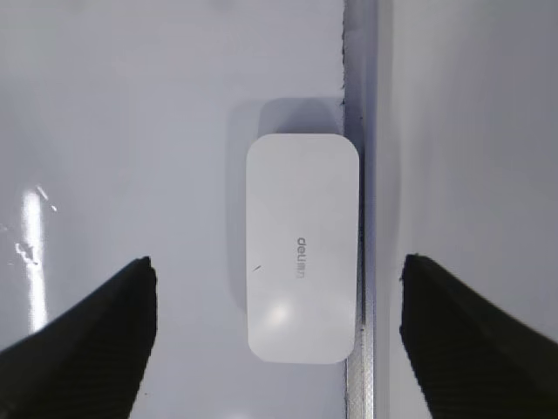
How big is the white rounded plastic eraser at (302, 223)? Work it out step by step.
Actual span ~ 14.0 cm
Edge pixels: (302, 134), (302, 362)
Span in pixels = 362 - 134 = 228 px
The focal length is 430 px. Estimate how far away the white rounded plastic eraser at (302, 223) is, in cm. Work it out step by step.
Depth = focal length * actual span / span in pixels = 430 * 14.0 / 228 = 26.4 cm
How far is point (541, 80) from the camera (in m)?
0.26
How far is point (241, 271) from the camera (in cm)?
28.5
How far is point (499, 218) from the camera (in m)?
0.28
